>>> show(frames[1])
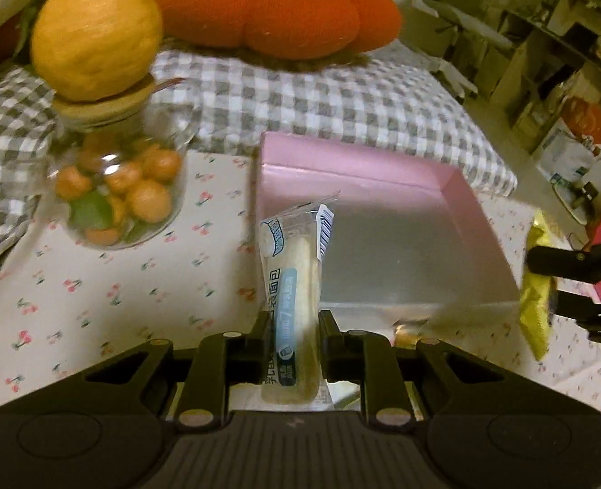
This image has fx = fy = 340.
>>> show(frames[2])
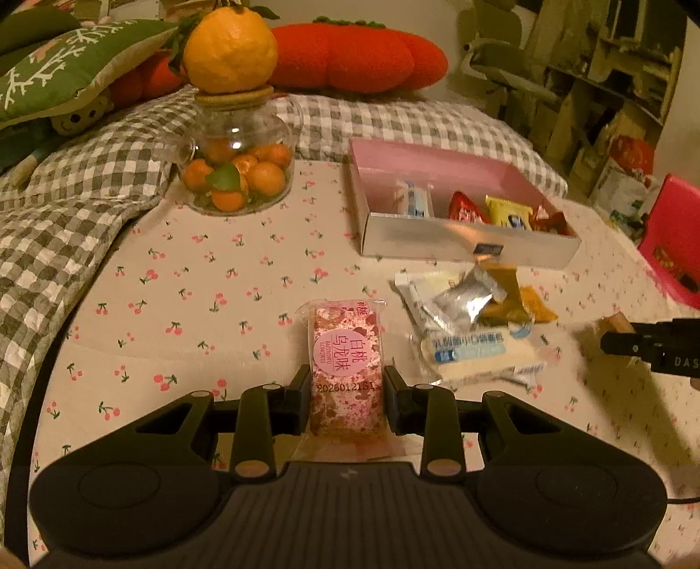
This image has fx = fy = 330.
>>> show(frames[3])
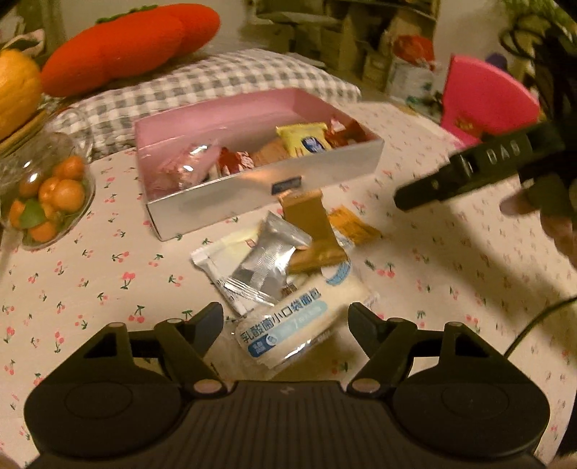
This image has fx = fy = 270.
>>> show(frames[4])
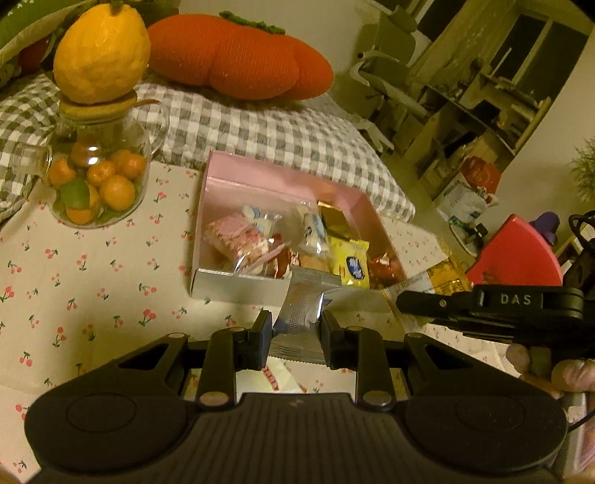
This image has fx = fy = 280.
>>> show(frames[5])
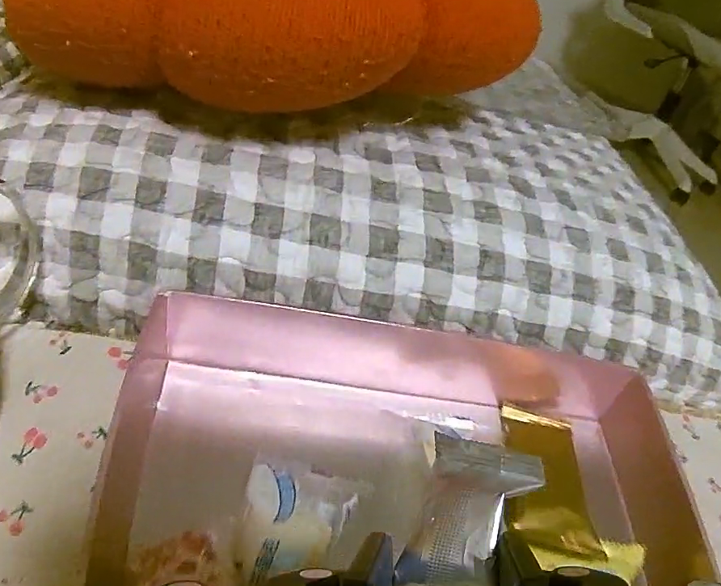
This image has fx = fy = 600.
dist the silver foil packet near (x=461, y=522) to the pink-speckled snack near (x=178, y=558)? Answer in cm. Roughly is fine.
around 10 centimeters
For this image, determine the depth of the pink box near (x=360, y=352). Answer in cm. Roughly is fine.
around 29 centimeters
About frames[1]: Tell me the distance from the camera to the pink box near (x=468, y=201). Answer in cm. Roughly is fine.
around 37 centimeters
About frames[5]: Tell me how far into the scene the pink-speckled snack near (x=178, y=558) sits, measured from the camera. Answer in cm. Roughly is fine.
around 18 centimeters
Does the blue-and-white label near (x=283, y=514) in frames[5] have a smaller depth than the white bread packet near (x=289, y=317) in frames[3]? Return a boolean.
false
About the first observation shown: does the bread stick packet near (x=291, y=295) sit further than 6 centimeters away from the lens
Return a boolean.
true
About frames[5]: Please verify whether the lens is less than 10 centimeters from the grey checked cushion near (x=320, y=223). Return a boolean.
false
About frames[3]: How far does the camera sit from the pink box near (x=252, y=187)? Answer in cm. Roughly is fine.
around 23 centimeters
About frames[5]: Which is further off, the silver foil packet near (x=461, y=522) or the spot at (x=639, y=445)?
the spot at (x=639, y=445)
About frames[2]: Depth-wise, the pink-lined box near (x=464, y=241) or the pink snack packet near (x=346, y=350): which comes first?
the pink snack packet
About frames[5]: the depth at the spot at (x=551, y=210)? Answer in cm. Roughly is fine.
around 36 centimeters
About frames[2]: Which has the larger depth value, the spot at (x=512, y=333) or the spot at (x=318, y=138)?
the spot at (x=318, y=138)
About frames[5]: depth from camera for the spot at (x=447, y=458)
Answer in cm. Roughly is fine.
around 16 centimeters
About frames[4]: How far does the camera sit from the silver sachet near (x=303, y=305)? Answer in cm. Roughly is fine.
around 15 centimeters
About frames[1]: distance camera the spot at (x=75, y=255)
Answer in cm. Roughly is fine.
around 25 centimeters
